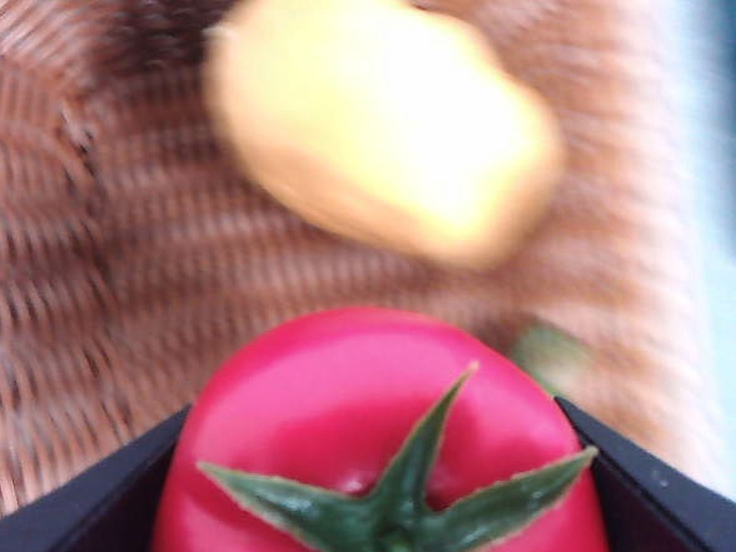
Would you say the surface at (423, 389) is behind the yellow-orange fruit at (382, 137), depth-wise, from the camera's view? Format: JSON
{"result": false}
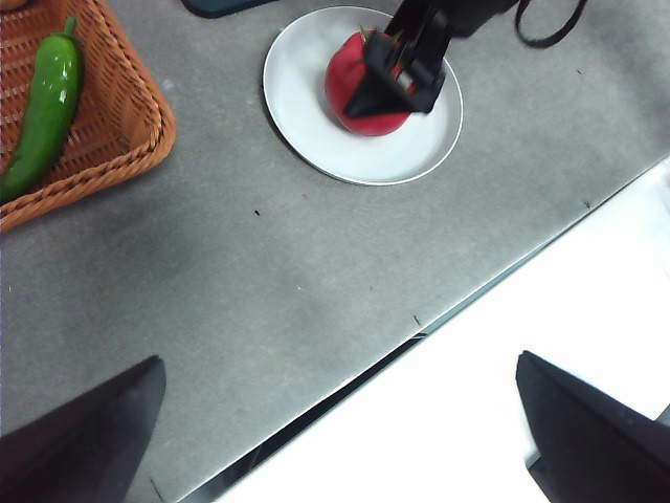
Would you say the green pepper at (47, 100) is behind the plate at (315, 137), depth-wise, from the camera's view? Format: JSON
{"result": false}
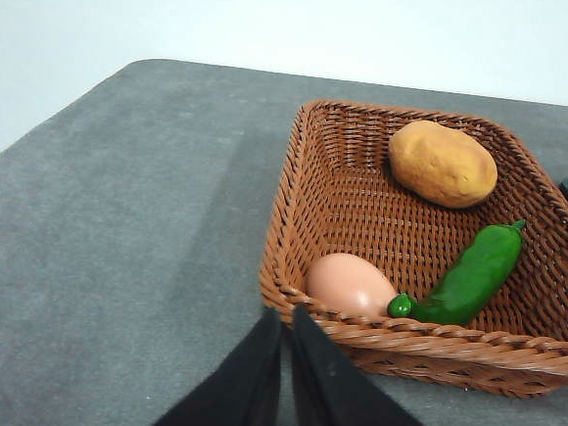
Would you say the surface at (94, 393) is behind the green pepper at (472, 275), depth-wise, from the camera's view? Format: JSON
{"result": false}
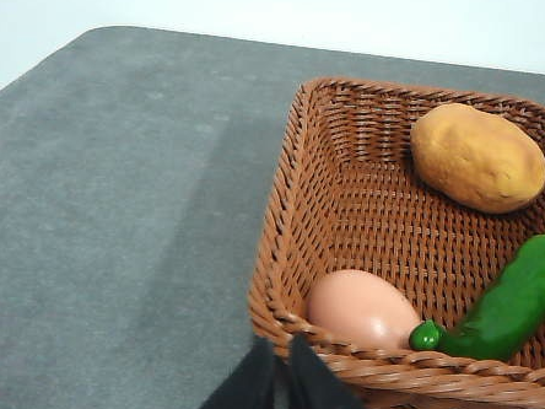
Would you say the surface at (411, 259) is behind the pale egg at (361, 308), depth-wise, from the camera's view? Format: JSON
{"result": true}
